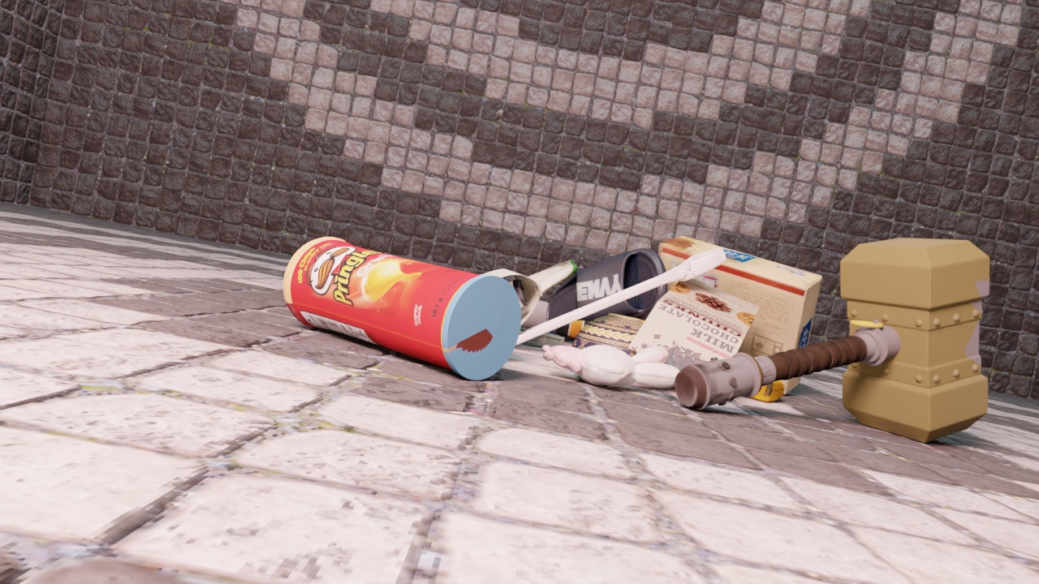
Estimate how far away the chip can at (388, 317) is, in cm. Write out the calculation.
Edges: (288, 262), (517, 340)
Physical size across the view ≈ 20.5 cm
Size in the image = √((517 − 288)² + (340 − 262)²) = 242 px
Focal length ≈ 740 px
Depth = focal length × physical size / size in the image = 740 × 20.5 / 242 = 62.7 cm
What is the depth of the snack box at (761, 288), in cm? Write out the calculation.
Edges: (658, 249), (819, 294)
Physical size across the view ≈ 22.3 cm
Size in the image = √((819 − 658)² + (294 − 249)²) = 167 px
Depth = focal length × physical size / size in the image = 740 × 22.3 / 167 = 98.8 cm
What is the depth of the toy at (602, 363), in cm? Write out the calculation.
Edges: (557, 364), (677, 368)
Physical size across the view ≈ 11.0 cm
Size in the image = √((677 − 557)² + (368 − 364)²) = 120 px
Depth = focal length × physical size / size in the image = 740 × 11.0 / 120 = 67.8 cm
